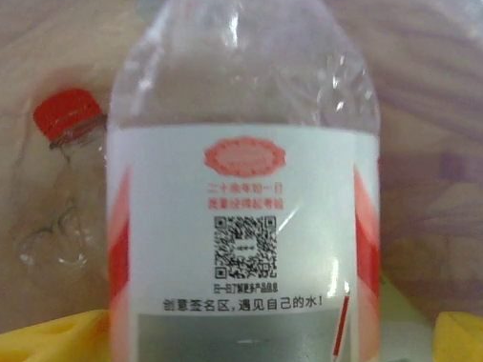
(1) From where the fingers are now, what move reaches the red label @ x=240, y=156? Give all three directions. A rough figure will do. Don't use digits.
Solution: Seven millimetres left, forty-one millimetres up and zero millimetres forward.
